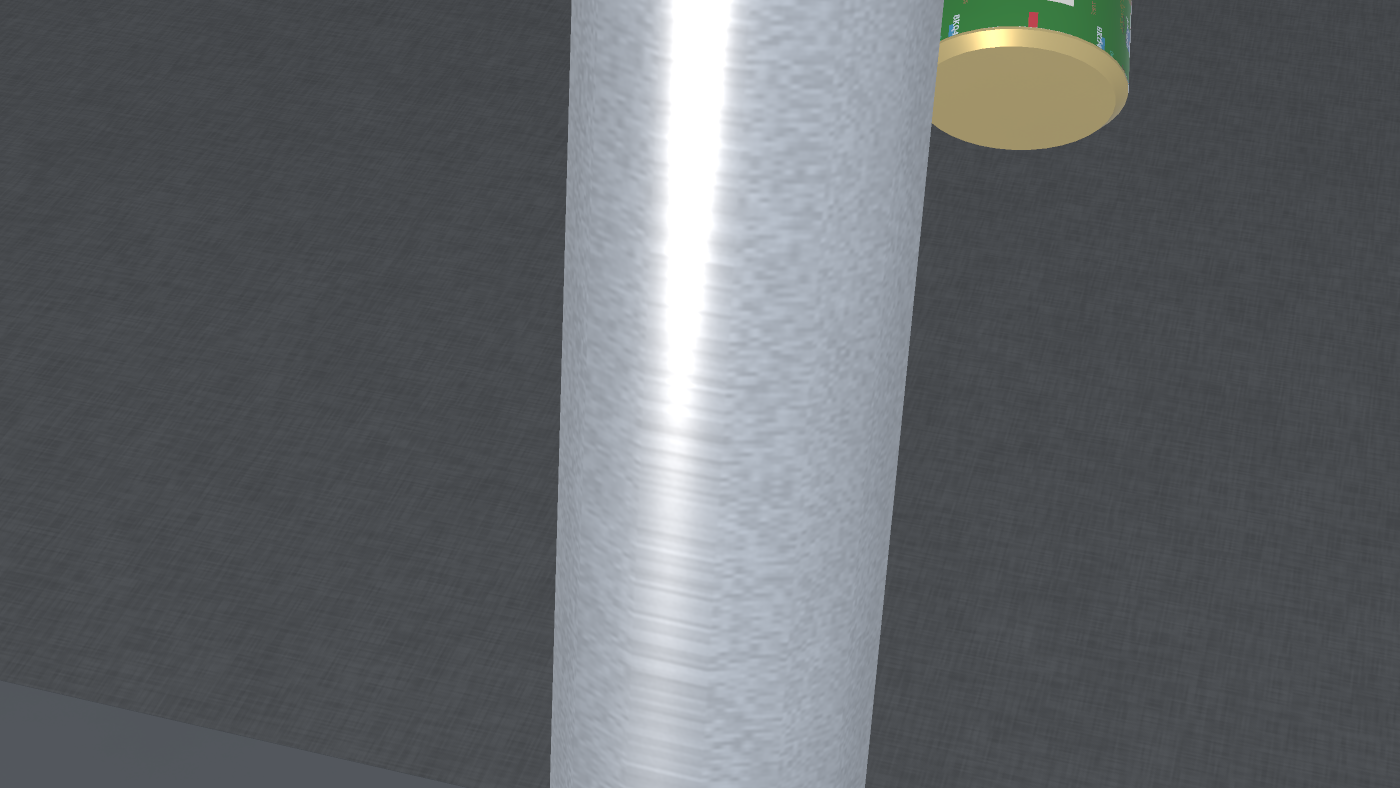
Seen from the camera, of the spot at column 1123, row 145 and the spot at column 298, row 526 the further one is the spot at column 1123, row 145.
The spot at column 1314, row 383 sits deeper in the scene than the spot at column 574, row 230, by 1.87 meters.
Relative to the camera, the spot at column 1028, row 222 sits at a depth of 2.39 meters.
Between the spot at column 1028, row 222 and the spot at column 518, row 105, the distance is 0.57 meters.
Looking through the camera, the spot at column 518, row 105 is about 2.57 meters away.
